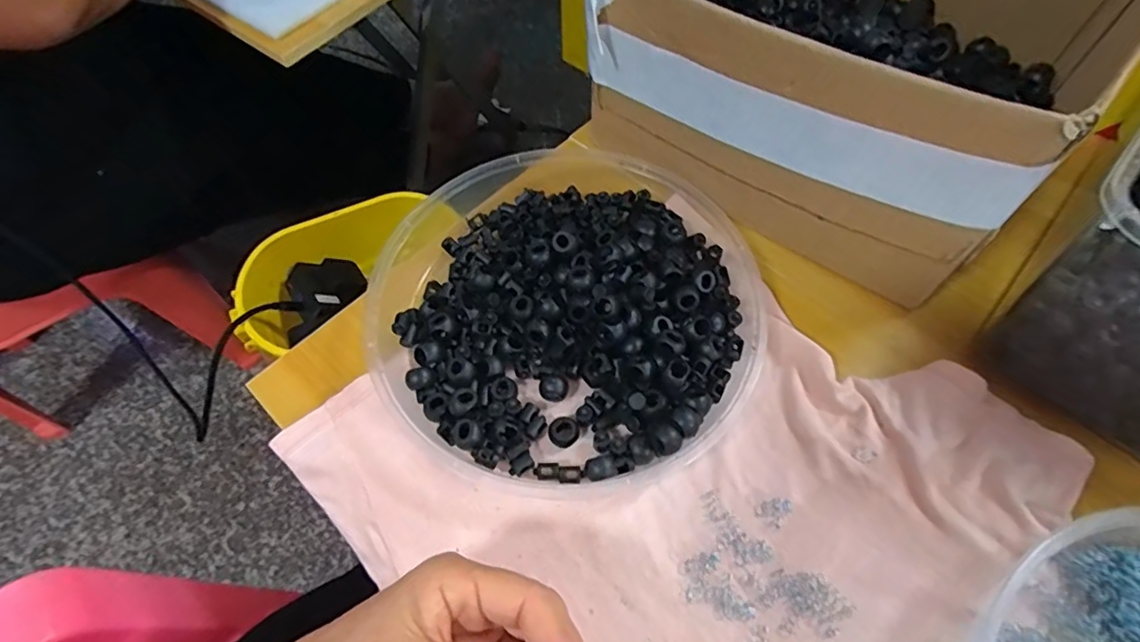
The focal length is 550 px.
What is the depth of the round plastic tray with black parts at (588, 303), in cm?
35.1
